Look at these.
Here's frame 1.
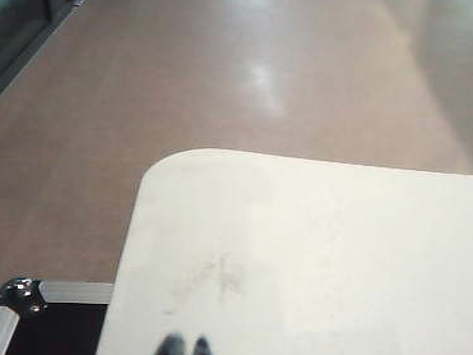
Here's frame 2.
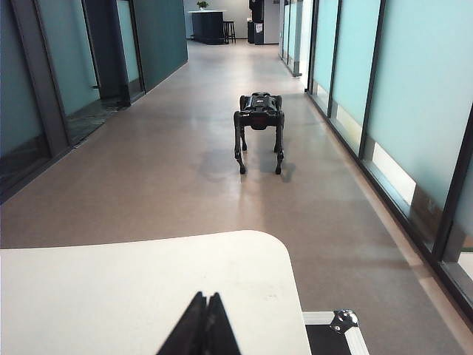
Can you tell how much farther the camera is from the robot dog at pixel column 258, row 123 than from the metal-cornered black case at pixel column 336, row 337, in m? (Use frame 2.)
About 1.43m.
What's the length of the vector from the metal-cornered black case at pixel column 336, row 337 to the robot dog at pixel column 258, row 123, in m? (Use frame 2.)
About 1.55m.
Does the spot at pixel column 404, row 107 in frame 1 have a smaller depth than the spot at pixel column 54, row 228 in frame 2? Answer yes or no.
No.
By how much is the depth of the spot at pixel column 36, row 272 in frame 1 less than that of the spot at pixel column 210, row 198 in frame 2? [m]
0.67m.
